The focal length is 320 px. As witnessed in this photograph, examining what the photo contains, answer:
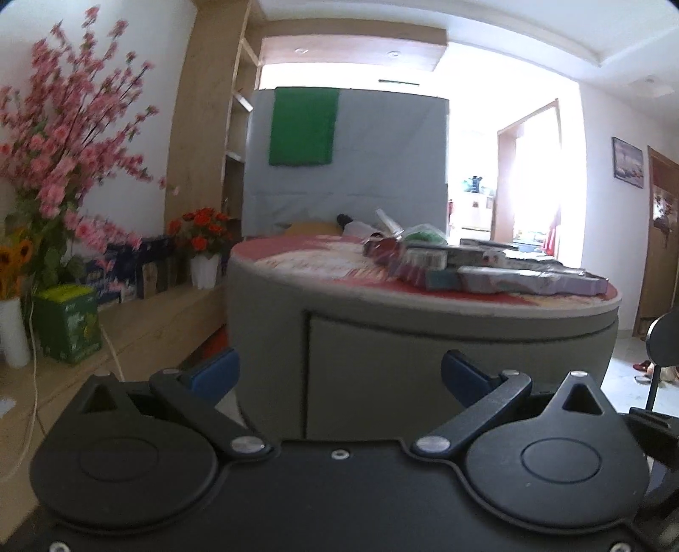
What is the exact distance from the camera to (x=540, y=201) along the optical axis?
2.96 meters

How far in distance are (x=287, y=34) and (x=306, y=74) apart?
98.3cm

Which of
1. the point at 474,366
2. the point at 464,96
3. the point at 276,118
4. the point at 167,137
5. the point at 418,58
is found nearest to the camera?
the point at 474,366

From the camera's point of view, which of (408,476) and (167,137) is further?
(167,137)

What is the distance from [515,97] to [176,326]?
142.76 inches

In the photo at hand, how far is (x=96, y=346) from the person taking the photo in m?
0.72

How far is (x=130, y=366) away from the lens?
0.84 m

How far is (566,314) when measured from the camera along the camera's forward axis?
0.526 feet

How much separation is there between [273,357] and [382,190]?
1686mm

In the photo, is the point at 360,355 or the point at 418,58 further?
the point at 418,58

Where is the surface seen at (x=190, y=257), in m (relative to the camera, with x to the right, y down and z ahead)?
(-0.756, -0.098, 1.485)

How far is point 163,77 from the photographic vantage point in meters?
1.30

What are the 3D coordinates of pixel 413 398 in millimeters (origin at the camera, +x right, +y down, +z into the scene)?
(45, 73, 179)

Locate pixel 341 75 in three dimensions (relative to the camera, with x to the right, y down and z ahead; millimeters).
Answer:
(21, -2108, 2847)

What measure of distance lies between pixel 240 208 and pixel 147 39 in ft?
3.94

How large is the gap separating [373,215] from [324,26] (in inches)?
58.52

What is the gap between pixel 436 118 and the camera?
5.543ft

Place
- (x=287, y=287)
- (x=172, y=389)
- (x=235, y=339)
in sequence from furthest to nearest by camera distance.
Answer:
(x=235, y=339) > (x=287, y=287) > (x=172, y=389)

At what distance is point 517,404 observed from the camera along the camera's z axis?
7.9 centimetres

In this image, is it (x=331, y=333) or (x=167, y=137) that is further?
(x=167, y=137)

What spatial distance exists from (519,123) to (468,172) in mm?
1081

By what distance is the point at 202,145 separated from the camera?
1.56 metres

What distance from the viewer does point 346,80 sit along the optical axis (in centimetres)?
295.1
